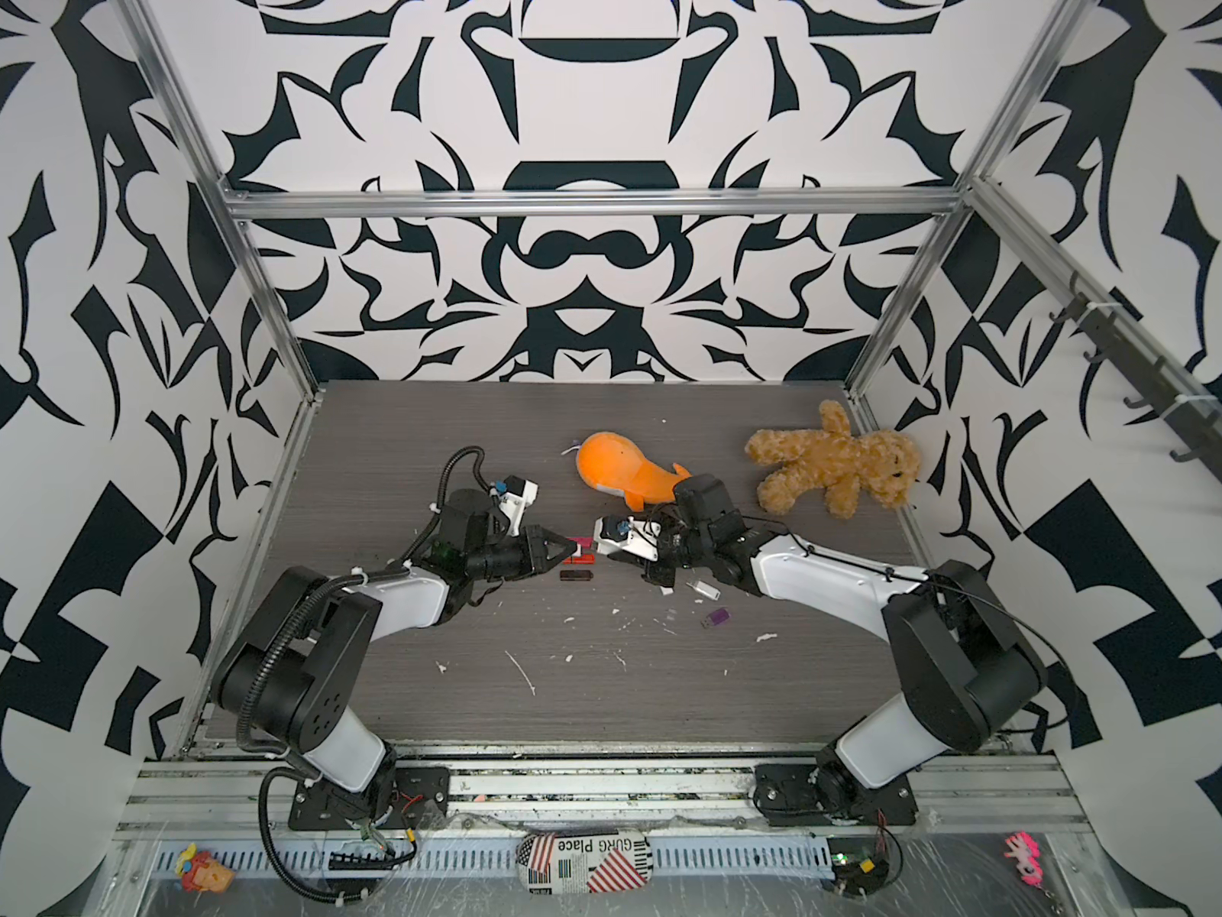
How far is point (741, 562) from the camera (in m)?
0.663
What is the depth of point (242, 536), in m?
1.026
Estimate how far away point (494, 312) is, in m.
1.130
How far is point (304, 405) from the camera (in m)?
1.258
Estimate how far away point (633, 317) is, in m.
1.142
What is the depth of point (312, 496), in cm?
108.5
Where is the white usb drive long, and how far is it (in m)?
(703, 588), 0.934 m
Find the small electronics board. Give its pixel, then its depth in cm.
(855, 860), 72.5 cm
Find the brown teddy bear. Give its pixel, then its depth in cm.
(881, 466), 100.0 cm
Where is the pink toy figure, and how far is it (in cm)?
(1026, 853), 71.2 cm
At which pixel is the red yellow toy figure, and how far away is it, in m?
(198, 870), 0.678 m
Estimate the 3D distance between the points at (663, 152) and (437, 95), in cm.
34.5
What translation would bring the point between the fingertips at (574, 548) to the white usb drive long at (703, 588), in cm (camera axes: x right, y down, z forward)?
20.9, 7.6, 6.1
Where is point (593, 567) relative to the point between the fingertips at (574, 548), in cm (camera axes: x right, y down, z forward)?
3.5, 4.8, 9.2
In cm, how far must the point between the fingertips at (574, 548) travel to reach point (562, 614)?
12.3
